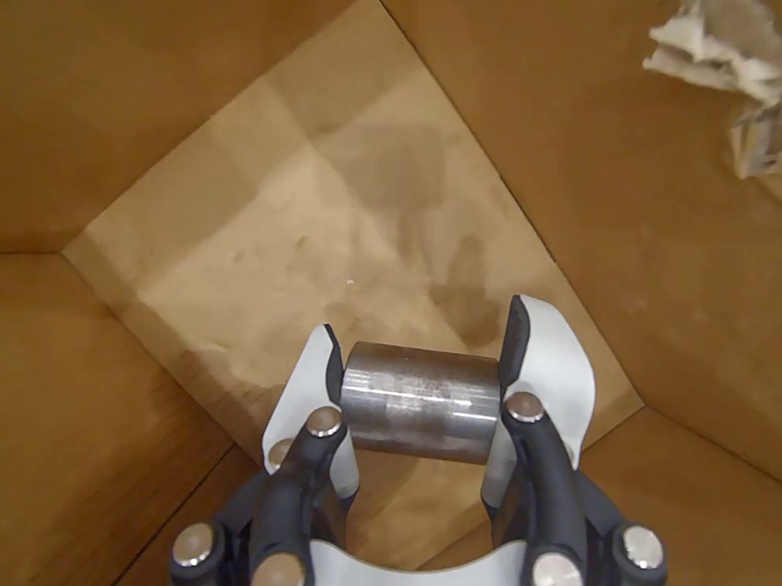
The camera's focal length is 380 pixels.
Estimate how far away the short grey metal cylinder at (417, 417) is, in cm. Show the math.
Real size: about 3.1 cm
Edges: (413, 454), (426, 350)
Size in the image = sqrt((426 - 413)^2 + (454 - 350)^2) = 105 px
Distance from the camera = focal length * real size / size in the image = 380 * 3.1 / 105 = 11.2 cm
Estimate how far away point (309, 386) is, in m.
0.100
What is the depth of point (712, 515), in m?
0.161
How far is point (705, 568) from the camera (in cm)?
14.7
